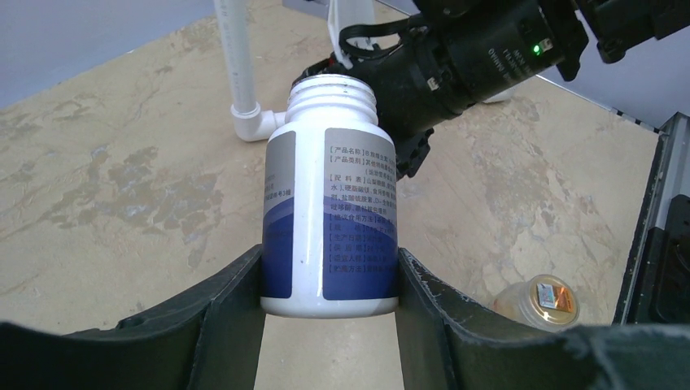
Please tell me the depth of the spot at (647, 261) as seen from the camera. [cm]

39.6cm.

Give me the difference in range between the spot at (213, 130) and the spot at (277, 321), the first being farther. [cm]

12.2cm.

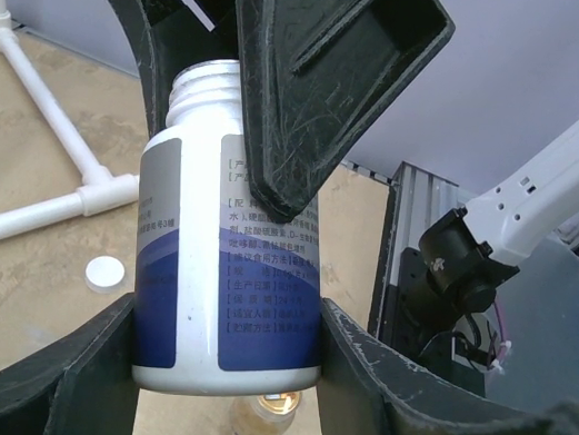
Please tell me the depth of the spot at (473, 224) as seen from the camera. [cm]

48.1cm.

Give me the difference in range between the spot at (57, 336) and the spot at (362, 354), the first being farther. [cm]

33.3cm.

